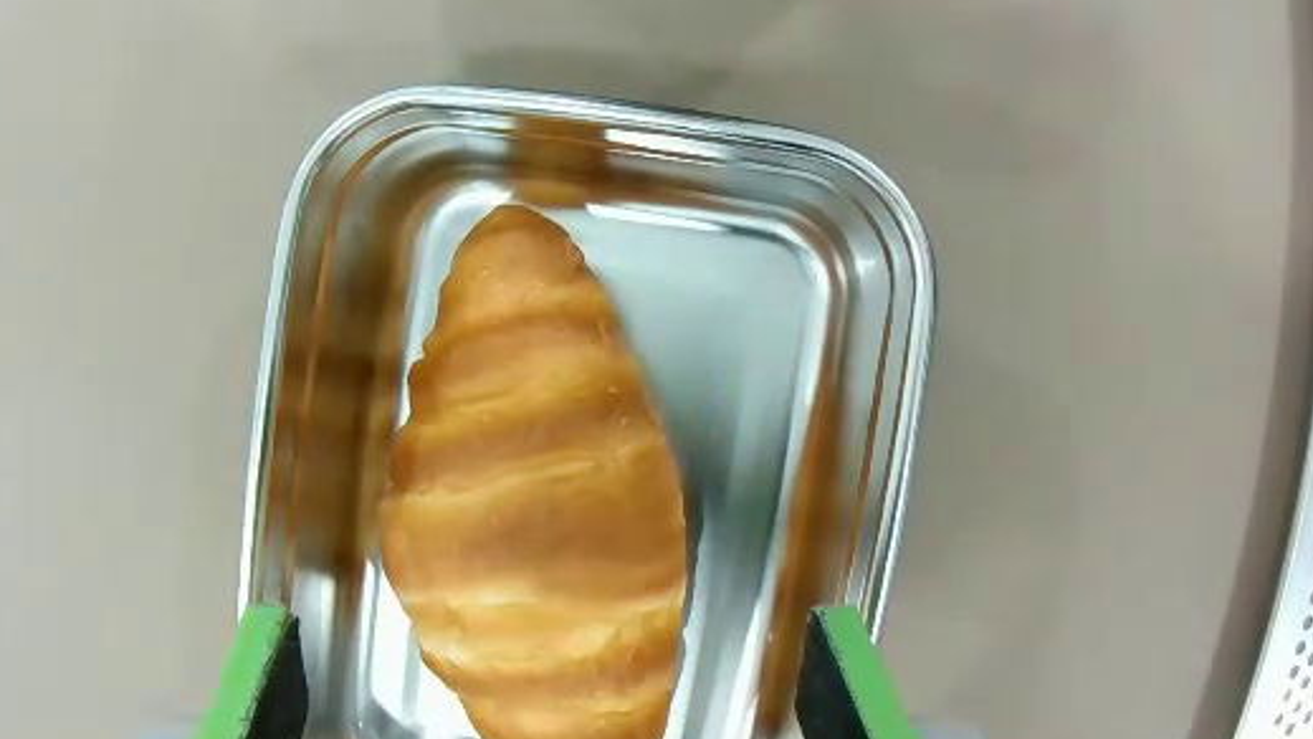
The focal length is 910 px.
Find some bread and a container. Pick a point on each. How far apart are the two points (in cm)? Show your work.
Bread: pixel (530, 504), depth ≈ 17.5 cm
Container: pixel (762, 259), depth ≈ 21.0 cm
Offset in the image plane ≈ 7.2 cm
Depth offset = 21.0 - 17.5 = 3.5 cm
Straight-line distance = sqrt(offset in the image plane^2 + depth offset^2) = sqrt(7.2^2 + 3.5^2) = 8.0 cm
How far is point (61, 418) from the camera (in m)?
0.245
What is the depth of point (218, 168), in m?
0.232
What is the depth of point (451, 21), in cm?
22.1
